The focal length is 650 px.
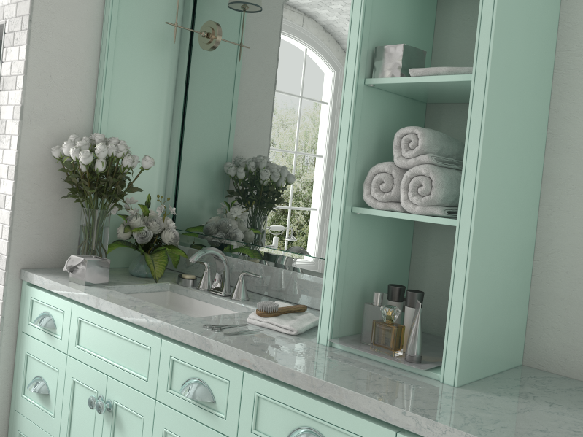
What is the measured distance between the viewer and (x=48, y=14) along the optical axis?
2849 millimetres

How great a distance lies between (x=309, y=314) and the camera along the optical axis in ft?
7.85

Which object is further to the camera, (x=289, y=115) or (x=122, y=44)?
(x=122, y=44)

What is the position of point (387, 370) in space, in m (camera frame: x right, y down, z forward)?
(0.28, 0.44, 1.89)

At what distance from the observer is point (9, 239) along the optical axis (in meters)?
2.85

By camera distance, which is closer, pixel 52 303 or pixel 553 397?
pixel 553 397

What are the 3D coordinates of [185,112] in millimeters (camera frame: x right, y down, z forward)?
(-545, -545, 3298)

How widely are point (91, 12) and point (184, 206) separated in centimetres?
103

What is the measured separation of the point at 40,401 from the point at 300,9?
6.62 feet

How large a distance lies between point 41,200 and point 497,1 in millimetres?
2141

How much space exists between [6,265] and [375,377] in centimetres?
184

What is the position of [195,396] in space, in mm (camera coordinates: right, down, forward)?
(-300, 553, 2034)

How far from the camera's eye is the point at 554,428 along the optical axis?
5.07ft

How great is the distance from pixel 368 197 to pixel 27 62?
172cm

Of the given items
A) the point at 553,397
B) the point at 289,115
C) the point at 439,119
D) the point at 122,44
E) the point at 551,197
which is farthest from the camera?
the point at 122,44

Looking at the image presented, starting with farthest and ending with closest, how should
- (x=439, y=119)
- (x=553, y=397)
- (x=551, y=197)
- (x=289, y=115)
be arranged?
(x=289, y=115) > (x=439, y=119) > (x=551, y=197) > (x=553, y=397)

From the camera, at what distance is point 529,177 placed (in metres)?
2.01

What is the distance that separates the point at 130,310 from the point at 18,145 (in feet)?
3.39

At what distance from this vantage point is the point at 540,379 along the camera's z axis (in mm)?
1962

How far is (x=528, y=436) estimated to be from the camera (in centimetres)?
148

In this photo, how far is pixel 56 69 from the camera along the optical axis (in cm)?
291

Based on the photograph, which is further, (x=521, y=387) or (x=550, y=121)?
(x=550, y=121)

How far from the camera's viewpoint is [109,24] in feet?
9.90
